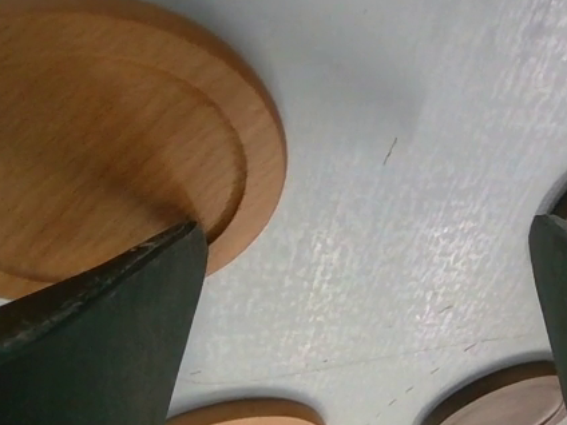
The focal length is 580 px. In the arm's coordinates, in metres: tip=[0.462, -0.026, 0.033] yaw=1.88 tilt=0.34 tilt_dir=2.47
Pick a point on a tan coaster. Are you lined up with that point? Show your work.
Tan coaster: pixel (63, 126)
Spot straight below the gripper: (343, 179)
Error right in the picture ≈ -0.062 m
Error up in the picture ≈ 0.037 m
Picture right, in the arm's axes = (cos(yaw), sin(yaw)) = (cos(1.88), sin(1.88)) = (-0.304, 0.953)
Picture up, in the arm's axes = (-sin(yaw), cos(yaw)) = (-0.953, -0.304)
Move = error right × picture right + error up × picture up = -0.062 × (-0.304, 0.953) + 0.037 × (-0.953, -0.304) = (-0.016, -0.070) m
New position = tip + move = (0.462, -0.026) + (-0.016, -0.070) = (0.446, -0.096) m
Distance to move = √((-0.016)² + (-0.070)²) = 0.072 m
Lined up (within 0.02 m)? 0.072 ≥ 0.02, so no
